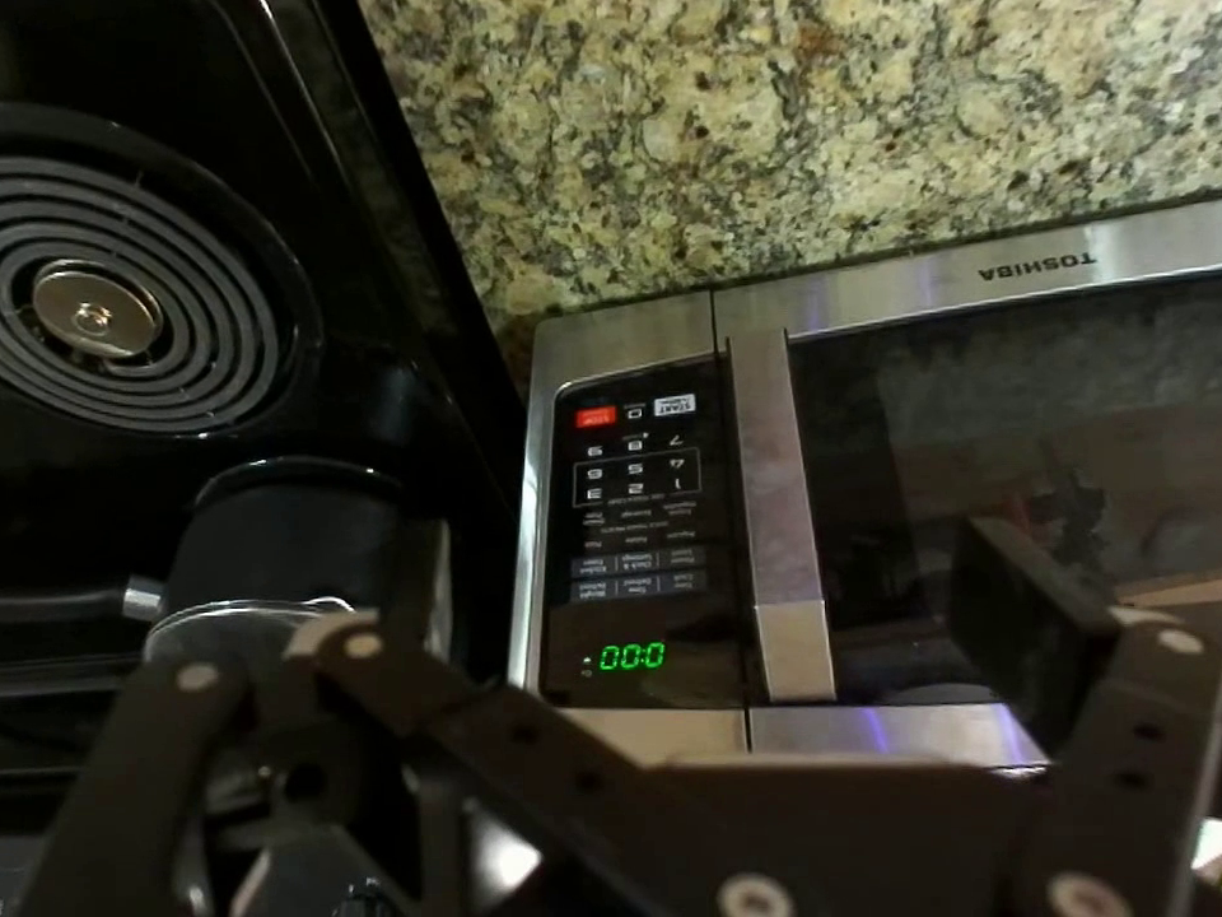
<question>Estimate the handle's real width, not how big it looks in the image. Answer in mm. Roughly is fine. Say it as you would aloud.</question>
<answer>twenty-eight millimetres</answer>
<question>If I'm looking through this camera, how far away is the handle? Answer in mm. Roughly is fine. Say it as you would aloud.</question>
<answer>four hundred nine millimetres</answer>
